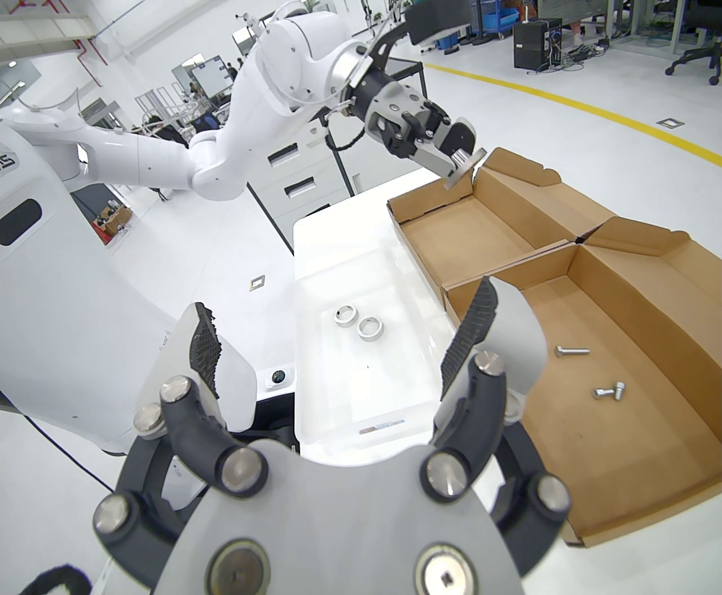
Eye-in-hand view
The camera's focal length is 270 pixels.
Give me the difference in range between pixel (538, 151) and pixel (608, 235), the first being farther.
58.3 inches.
From this vantage point, how far off is pixel (537, 497)?
2.3 inches.
Please determine how far apart pixel (608, 235) and pixel (555, 62) are.
150.6 inches.
How much deeper does pixel (555, 62) sit in the image than pixel (306, 287)?
80.5 inches.
Tell me the distance from the camera to pixel (151, 443).
2.8 inches.
Along the viewing direction, how far away is pixel (371, 312)?
21.0 inches.
